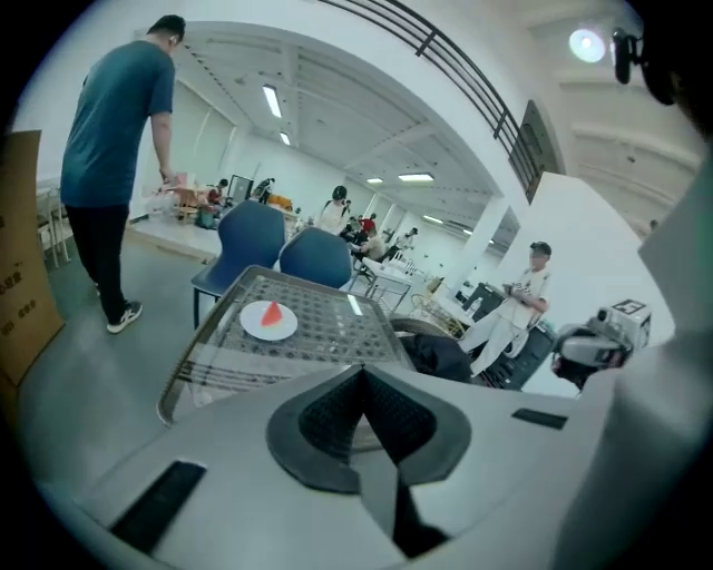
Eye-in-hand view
point (459, 283) distance from viewpoint - 2.58 m
distance camera to point (397, 172) - 4.20 m
distance camera to point (350, 130) - 2.90 m
depth to point (440, 311) - 1.51 m
